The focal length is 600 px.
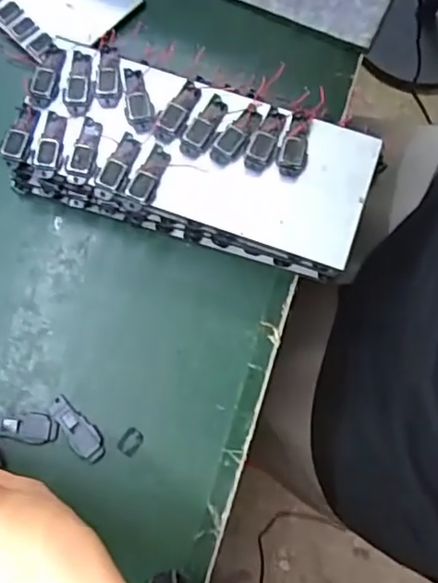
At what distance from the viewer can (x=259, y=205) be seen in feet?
1.070

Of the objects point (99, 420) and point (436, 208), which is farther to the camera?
point (436, 208)

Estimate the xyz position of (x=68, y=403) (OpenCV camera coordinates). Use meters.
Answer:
(-0.085, 0.063, 0.337)

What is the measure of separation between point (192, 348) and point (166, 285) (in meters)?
0.040

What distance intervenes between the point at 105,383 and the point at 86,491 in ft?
0.189

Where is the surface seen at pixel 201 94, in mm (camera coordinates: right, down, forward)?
(-10, -113, 337)

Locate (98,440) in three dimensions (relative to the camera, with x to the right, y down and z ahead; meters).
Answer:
(-0.067, 0.082, 0.333)

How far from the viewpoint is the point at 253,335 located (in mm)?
349

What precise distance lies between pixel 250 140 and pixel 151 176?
5.9cm

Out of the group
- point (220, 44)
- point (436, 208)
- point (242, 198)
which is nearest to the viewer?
point (242, 198)

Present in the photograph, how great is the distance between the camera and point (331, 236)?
12.74 inches

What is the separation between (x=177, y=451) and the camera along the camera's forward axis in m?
0.336

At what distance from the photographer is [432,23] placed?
115.4 cm

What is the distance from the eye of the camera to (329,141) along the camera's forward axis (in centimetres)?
33.4

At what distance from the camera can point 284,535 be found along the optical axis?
0.986 m

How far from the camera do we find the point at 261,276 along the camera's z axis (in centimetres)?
35.6

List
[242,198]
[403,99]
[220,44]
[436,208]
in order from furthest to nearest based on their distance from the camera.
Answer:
[403,99] → [436,208] → [220,44] → [242,198]

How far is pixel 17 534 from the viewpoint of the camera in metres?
0.237

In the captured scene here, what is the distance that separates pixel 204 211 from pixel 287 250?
5.0 cm

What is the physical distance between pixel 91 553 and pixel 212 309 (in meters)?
0.149

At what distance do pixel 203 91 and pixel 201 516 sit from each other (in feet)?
0.773

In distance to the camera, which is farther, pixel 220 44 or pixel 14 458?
pixel 220 44

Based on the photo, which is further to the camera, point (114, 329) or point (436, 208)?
point (436, 208)
